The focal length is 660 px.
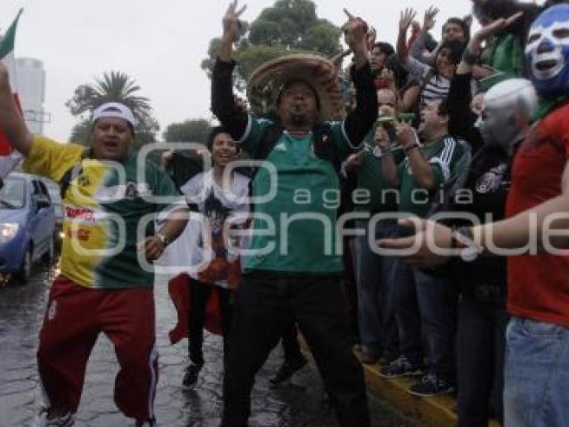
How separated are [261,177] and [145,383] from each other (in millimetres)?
1411

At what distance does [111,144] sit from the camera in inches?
162

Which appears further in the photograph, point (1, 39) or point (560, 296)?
point (1, 39)

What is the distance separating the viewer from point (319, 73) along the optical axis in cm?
386

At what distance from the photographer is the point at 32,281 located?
10.6 m

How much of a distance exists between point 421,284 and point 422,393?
0.73 meters

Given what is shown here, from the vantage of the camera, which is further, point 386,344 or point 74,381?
point 386,344

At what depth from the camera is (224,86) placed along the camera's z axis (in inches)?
144

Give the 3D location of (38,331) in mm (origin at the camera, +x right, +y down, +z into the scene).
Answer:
(-2598, 1245, 7084)

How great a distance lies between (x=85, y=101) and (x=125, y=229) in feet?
220

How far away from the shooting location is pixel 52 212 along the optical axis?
41.8 ft

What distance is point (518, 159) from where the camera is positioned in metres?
1.99

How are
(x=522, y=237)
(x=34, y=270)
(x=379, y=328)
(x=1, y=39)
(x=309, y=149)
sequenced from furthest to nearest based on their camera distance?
(x=34, y=270) > (x=379, y=328) > (x=1, y=39) > (x=309, y=149) > (x=522, y=237)

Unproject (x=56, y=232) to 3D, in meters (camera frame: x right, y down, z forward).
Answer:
(-4.94, 0.40, 14.51)

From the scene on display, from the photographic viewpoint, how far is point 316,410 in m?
4.72

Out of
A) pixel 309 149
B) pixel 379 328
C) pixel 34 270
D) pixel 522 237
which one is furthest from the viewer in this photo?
pixel 34 270

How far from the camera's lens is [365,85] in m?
3.60

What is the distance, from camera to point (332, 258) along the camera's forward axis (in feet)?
12.1

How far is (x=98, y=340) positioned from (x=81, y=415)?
83.9 inches

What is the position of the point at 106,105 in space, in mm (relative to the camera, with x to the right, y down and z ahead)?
(-1118, -677, 4183)

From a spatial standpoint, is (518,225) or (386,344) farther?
(386,344)

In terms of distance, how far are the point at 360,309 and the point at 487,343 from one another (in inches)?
86.7

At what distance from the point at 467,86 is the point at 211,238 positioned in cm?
238
